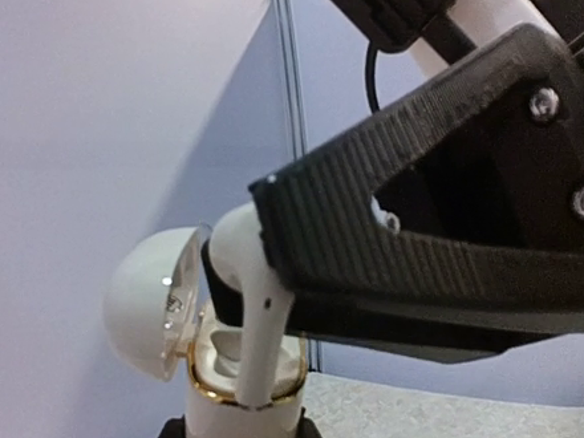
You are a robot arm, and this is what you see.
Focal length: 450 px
Looking at this photo, is point [128, 61] or point [555, 213] farther from where the picture was taken?
a: point [128, 61]
b: point [555, 213]

a: point [128, 61]

What's the range from the camera to point [568, 325]?
a: 11.7 cm
b: 18.8 cm
c: 7.2 cm

c: 7.2 cm

What is the distance between the camera and point [544, 116]?
a: 18.0 cm
b: 8.2 cm

b: 8.2 cm

What's the camera's distance to point [524, 81]?
a: 17.3 cm
b: 8.1 cm
c: 3.8 cm
d: 1.8 cm

b: 8.1 cm

Can you tell me which is farther away, point [329, 328] or point [409, 365]?
a: point [409, 365]
b: point [329, 328]

a: point [409, 365]

So how far is point [329, 328] from point [568, 325]?
a: 14.1 cm
b: 4.6 cm
c: 8.0 cm
d: 24.6 cm

b: 4.6 cm

dist point [544, 116] to point [128, 61]?
a: 73.3 cm
b: 40.4 cm

a: 73.3 cm

how far is point [524, 81] from point [409, 365] in real life
a: 202.4 cm
b: 92.7 cm
c: 442.0 cm
d: 42.5 cm

b: 92.7 cm

